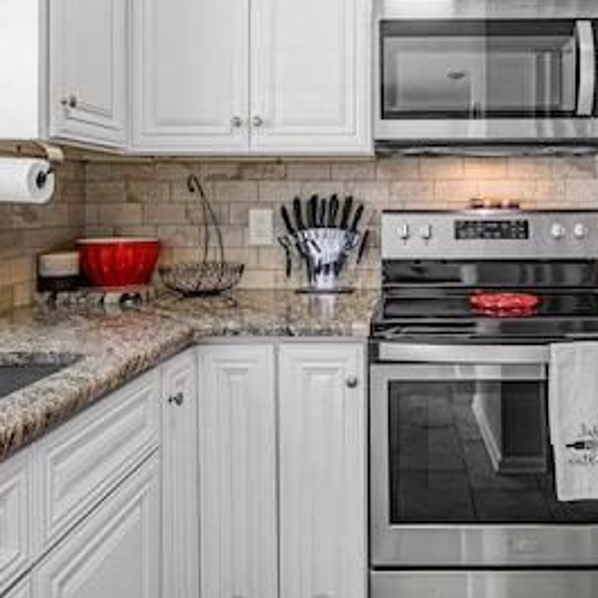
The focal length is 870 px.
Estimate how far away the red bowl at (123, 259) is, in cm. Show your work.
Edges: (79, 264), (158, 261)
Actual size ~ 24.9 cm
Size in the image = sqrt((158 - 79)**2 + (264 - 261)**2) = 79 px
Distance from the camera = focal length * actual size / size in the image = 870 * 24.9 / 79 = 274.2 cm
